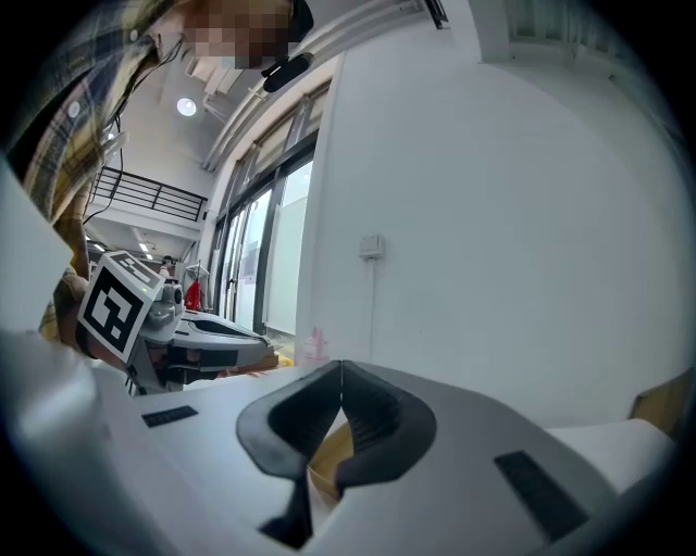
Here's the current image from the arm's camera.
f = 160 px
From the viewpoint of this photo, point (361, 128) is 72.0 cm away.
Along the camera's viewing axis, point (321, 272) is 72.2 cm out.
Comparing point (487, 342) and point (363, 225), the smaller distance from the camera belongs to point (487, 342).
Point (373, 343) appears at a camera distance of 54.6 cm.
